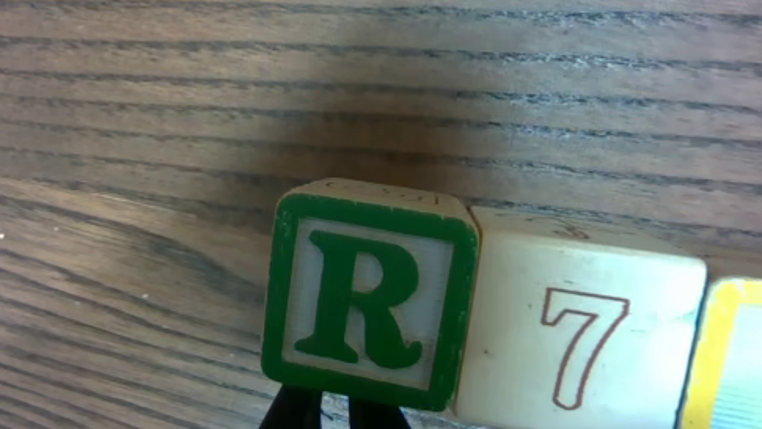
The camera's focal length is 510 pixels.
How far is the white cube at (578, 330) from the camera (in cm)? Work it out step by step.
True size ≈ 3.0 cm
Endpoints: (471, 311), (691, 351)
Size in pixels = √((691 - 471)² + (351 - 311)²) = 224 px
Distance from the camera = focal length · true size / size in pixels = 510 · 3.0 / 224 = 6.8 cm
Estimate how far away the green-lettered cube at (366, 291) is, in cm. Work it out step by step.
True size ≈ 2.9 cm
Endpoints: (271, 278), (469, 306)
Size in pixels = √((469 - 271)² + (306 - 278)²) = 200 px
Distance from the camera = focal length · true size / size in pixels = 510 · 2.9 / 200 = 7.4 cm
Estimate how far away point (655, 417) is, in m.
0.071
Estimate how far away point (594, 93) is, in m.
0.096
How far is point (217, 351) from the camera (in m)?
0.113
